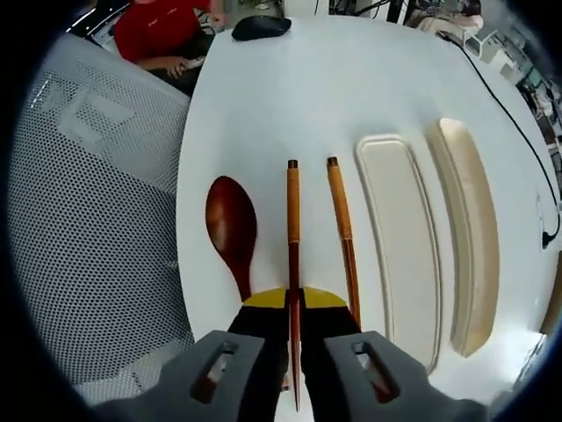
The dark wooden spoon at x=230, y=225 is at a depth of 12.6 centimetres.
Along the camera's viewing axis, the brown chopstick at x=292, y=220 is 12.9 centimetres out.
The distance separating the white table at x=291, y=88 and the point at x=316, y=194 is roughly 11.9 centimetres.
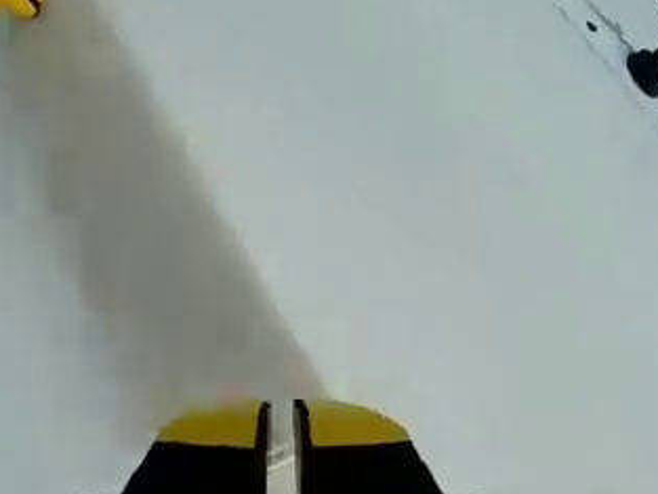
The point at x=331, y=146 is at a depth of 19.6 centimetres.
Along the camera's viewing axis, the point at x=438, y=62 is 22.1 centimetres out.
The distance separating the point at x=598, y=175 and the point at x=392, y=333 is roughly 15.1 centimetres.
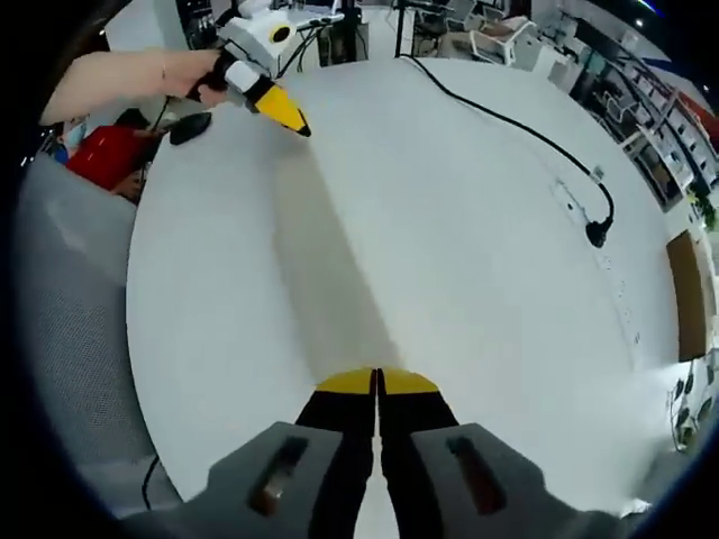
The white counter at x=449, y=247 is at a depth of 20.4 centimetres.
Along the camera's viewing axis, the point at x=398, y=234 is 20.8 centimetres out.
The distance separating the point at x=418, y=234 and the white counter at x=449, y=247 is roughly 3.1 centimetres.
